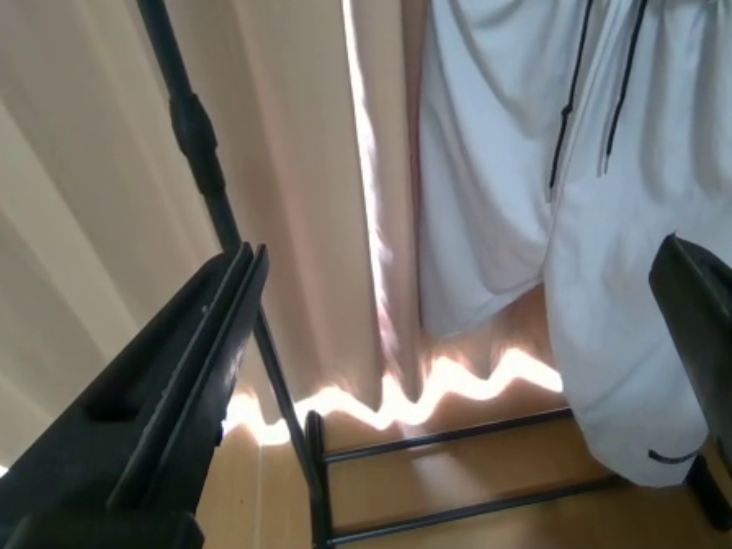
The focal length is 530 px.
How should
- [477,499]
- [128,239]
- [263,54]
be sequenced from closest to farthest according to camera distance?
[263,54] < [128,239] < [477,499]

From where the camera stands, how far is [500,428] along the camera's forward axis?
3.400 feet

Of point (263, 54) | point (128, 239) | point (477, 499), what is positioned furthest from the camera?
point (477, 499)

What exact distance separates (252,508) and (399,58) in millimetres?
837

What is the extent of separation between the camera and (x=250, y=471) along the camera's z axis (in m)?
1.051

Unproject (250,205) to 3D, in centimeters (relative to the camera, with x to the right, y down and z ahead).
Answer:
(-15.9, -9.6, 74.9)

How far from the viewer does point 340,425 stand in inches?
43.27

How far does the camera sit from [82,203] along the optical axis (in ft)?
2.240

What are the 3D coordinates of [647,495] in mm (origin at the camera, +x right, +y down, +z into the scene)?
(515, 408, 917)

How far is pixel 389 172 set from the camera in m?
0.673

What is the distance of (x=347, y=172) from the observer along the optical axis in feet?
2.241

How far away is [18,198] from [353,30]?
18.31 inches

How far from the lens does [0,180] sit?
2.219 feet

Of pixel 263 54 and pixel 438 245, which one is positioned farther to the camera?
pixel 438 245

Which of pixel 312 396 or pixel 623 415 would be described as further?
pixel 312 396

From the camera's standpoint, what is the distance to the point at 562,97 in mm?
480

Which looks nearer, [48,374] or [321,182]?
[321,182]

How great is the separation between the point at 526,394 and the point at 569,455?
149mm

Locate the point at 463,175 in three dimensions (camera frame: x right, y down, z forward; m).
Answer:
(0.114, -0.117, 0.620)

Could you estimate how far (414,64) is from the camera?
583mm

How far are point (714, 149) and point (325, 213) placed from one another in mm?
487

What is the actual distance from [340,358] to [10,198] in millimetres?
564

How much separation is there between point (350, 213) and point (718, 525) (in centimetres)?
83.3
